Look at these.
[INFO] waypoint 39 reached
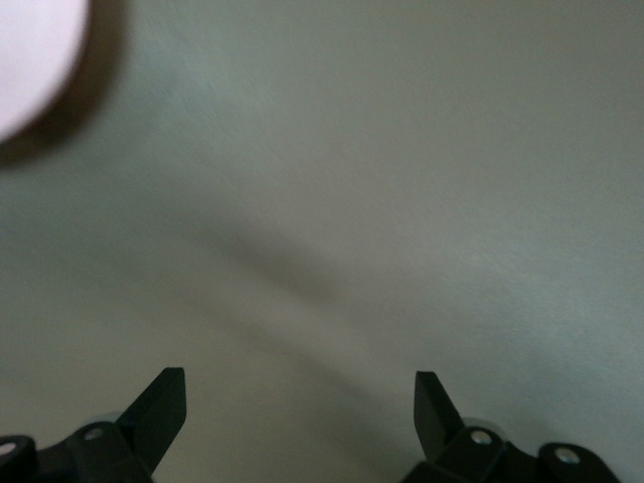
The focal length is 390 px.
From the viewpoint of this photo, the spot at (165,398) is 13.2 cm away.
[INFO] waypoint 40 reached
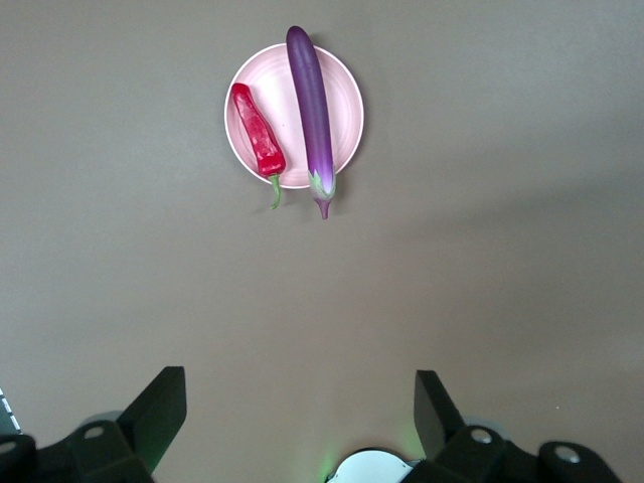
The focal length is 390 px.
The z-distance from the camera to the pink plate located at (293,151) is 58.2 cm.
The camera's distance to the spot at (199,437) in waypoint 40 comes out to 72.9 cm.
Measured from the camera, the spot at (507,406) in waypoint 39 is 26.0 cm away.
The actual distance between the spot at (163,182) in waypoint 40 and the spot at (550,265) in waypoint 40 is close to 62.1 cm.
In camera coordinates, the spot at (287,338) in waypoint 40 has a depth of 66.7 cm.
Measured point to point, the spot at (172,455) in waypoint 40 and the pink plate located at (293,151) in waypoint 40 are 61.8 cm apart.
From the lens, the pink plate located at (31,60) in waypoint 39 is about 23.4 cm away.
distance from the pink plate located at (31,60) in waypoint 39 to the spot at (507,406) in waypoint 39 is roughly 37.3 cm
